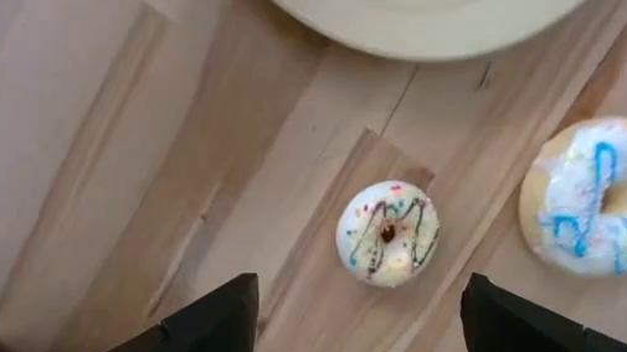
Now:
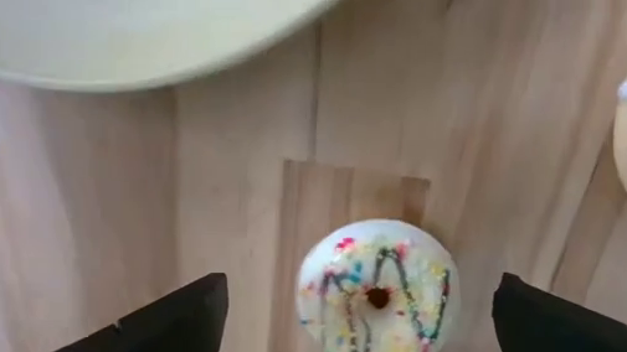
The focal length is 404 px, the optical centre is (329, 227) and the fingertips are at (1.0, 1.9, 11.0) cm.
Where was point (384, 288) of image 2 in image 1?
[404, 224]
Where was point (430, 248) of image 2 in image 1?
[435, 208]
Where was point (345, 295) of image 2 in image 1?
[384, 221]
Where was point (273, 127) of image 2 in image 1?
[370, 105]
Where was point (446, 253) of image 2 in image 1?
[438, 216]
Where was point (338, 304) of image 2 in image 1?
[378, 225]
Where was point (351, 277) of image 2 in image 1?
[395, 208]
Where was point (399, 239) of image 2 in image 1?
[424, 197]
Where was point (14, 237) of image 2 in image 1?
[133, 96]
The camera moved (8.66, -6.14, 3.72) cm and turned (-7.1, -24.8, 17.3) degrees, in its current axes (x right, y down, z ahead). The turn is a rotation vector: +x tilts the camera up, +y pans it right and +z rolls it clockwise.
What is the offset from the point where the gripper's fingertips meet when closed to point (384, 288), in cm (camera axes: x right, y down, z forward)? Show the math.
Same point in image 1: (404, 224)
Lens distortion: small
With the camera's turn undone = (404, 224) rotated by (7.1, 24.8, -17.3) degrees = (601, 110)
Shift in x = 601 - 384 = 217 px
Pixels from centre = 601 - 329 = 272 px
Depth = (focal length × move right - pixels from centre × move ahead) / shift = (404 × 8.66 - 272 × 3.72) / 217 = (3498.64 - 1011.84) / 217 = 2486.8 / 217 = 11.5 cm
Right of the camera = (x - centre x) × depth / focal length = (384 - 329) × 11.5 / 404 = 1.6 cm
Down from the camera = (y - centre y) × depth / focal length = (288 - 227) × 11.5 / 404 = 1.7 cm
Offset = (right, down, depth) - fingertips = (1.6, 1.7, 11.5) - (1.0, 1.9, 11.0) = (0.6, -0.2, 0.5) cm
Is that point where the fingertips would close? maybe
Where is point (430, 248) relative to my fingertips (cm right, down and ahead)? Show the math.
Same point in image 1: (435, 208)
Lens distortion: small
With the camera's turn undone = (435, 208) rotated by (7.1, 24.8, -17.3) degrees = (640, 75)
Shift in x = 640 - 430 = 210 px
Pixels from centre = 640 - 329 = 311 px
Depth = (focal length × move right - pixels from centre × move ahead) / shift = (404 × 8.66 - 311 × 3.72) / 210 = (3498.64 - 1156.92) / 210 = 2341.72 / 210 = 11.2 cm
Right of the camera = (x - centre x) × depth / focal length = (430 - 329) × 11.2 / 404 = 2.8 cm
Down from the camera = (y - centre y) × depth / focal length = (248 - 227) × 11.2 / 404 = 0.6 cm
Offset = (right, down, depth) - fingertips = (2.8, 0.6, 11.2) - (1.0, 1.9, 11.0) = (1.8, -1.3, 0.2) cm
Is that point where the fingertips would close? maybe
